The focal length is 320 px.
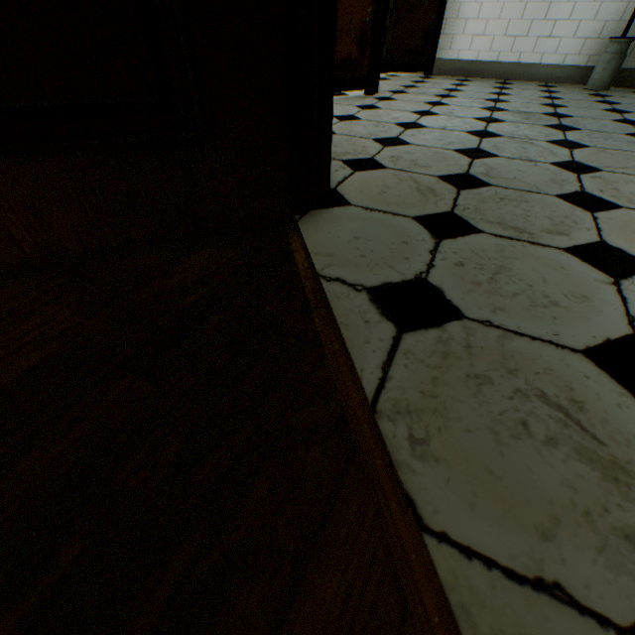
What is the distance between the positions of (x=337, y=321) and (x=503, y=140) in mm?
1711

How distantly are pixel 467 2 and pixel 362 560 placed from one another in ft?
16.5

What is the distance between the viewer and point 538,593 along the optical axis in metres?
0.33

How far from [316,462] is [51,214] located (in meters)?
0.78

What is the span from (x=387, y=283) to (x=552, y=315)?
34cm

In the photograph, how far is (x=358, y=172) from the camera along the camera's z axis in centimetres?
129

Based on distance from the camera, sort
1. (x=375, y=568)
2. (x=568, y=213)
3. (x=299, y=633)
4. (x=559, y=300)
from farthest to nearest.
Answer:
(x=568, y=213) > (x=559, y=300) > (x=375, y=568) > (x=299, y=633)

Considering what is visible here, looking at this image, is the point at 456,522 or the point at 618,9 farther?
the point at 618,9

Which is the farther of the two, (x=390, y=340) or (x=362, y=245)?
(x=362, y=245)

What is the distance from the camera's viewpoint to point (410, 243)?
0.87 meters

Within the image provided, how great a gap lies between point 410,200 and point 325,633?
1.09 meters

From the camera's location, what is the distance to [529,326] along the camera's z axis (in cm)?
63

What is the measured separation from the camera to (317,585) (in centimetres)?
34

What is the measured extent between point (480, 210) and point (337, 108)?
5.66 feet

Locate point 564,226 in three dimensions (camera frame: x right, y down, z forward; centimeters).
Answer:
(75, -27, 96)

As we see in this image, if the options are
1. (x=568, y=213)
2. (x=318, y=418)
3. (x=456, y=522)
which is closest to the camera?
(x=456, y=522)

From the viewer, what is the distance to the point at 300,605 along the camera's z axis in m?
0.32

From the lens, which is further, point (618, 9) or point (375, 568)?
point (618, 9)

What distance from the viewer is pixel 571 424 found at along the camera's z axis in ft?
1.57

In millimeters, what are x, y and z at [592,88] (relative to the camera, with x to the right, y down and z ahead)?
(2713, -2254, 3129)

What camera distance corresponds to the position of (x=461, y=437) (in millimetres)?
462

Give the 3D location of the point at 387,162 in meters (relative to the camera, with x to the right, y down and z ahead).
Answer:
(0.31, -0.68, 1.39)

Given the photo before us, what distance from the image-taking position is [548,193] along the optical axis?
115 centimetres
